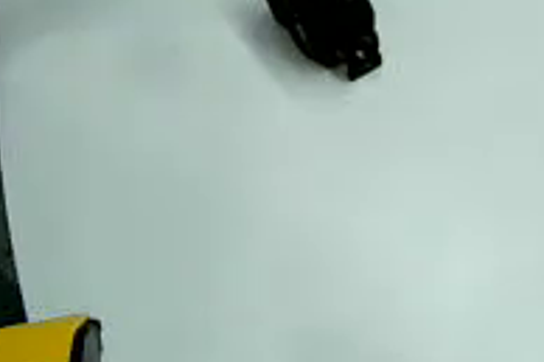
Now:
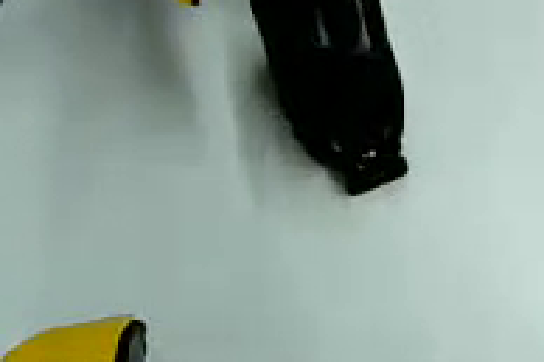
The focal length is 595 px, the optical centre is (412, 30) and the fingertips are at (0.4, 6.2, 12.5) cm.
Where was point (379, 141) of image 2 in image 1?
[365, 46]
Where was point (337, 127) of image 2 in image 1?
[340, 38]
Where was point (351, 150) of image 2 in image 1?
[348, 53]
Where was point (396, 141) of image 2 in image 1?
[375, 45]
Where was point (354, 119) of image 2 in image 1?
[351, 32]
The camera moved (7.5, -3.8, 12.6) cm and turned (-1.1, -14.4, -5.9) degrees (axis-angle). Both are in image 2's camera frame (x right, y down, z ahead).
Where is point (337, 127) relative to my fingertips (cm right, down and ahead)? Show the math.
In image 1: (340, 38)
Lens distortion: small
Corrected for the turn = (340, 38) rotated by (1.1, 14.4, 5.9) degrees = (490, 27)
Disparity in x = 490 - 337 = 153 px
Pixels from centre = 490 - 412 = 78 px
Depth = (focal length · move right - pixels from centre · move ahead) / disparity = (595 · 7.5 - 78 · 12.6) / 153 = (4462.5 - 982.8) / 153 = 3479.7 / 153 = 22.7 cm
Right of the camera = (x - centre x) · depth / focal length = (337 - 412) · 22.7 / 595 = -2.9 cm
Down from the camera = (y - centre y) · depth / focal length = (127 - 30) · 22.7 / 595 = 3.7 cm
Offset = (right, down, depth) - fingertips = (-2.9, 3.7, 22.7) - (0.4, 6.2, 12.5) = (-3.3, -2.5, 10.2) cm
Would the fingertips close on that exact spot? no
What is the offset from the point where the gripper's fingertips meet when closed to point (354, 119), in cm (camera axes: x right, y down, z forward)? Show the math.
In image 1: (351, 32)
Lens distortion: small
Corrected for the turn = (351, 32) rotated by (1.1, 14.4, 5.9) degrees = (502, 22)
Disparity in x = 502 - 354 = 148 px
Pixels from centre = 502 - 412 = 90 px
Depth = (focal length · move right - pixels from centre · move ahead) / disparity = (595 · 7.5 - 90 · 12.6) / 148 = (4462.5 - 1134) / 148 = 3328.5 / 148 = 22.5 cm
Right of the camera = (x - centre x) · depth / focal length = (354 - 412) · 22.5 / 595 = -2.2 cm
Down from the camera = (y - centre y) · depth / focal length = (119 - 30) · 22.5 / 595 = 3.4 cm
Offset = (right, down, depth) - fingertips = (-2.2, 3.4, 22.5) - (0.4, 6.2, 12.5) = (-2.6, -2.8, 10.0) cm
Would the fingertips close on that exact spot? no
